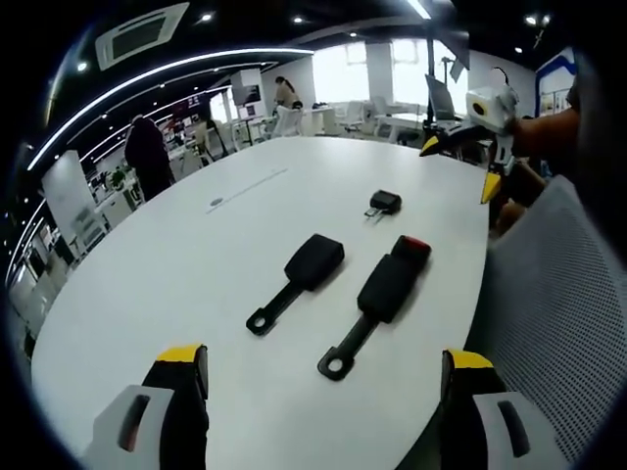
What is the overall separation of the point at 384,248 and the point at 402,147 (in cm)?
61.6

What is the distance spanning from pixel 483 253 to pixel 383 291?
0.682ft

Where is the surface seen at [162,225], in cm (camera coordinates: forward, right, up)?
(44.3, -44.2, 6.8)

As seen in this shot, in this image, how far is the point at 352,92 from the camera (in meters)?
3.39

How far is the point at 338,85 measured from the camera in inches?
134.50

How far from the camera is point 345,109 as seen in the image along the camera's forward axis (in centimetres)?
323.4

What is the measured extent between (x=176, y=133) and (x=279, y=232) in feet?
14.47

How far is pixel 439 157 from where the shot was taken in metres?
0.62

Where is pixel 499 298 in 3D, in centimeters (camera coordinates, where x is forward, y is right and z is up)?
(20.8, 24.3, -6.6)

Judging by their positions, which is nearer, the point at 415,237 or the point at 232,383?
the point at 232,383

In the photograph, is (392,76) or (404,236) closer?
(404,236)

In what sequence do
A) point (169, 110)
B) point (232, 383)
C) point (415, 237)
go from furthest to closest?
point (169, 110)
point (415, 237)
point (232, 383)

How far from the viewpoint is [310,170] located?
555 millimetres

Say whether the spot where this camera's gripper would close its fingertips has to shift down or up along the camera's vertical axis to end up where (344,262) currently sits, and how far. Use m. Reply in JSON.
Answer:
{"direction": "up", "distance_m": 0.042}

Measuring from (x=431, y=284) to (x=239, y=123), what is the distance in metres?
3.75

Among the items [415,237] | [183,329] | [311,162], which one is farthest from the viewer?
[311,162]

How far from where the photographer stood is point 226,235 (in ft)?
1.19

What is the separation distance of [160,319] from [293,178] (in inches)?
17.65

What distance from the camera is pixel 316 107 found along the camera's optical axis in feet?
11.25

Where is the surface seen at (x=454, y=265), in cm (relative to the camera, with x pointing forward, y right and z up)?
(25.9, 18.8, -2.2)

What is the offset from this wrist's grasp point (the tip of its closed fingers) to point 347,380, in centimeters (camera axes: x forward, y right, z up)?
(5.6, 1.9, -6.6)

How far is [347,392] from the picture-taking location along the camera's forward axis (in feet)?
0.54

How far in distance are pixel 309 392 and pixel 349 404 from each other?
40 mm

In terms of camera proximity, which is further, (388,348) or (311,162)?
(311,162)

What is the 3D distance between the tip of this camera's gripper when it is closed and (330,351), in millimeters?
88

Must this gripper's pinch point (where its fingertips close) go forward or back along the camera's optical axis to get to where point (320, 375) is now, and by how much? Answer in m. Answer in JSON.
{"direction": "forward", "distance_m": 0.062}

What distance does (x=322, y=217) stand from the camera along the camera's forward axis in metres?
0.37
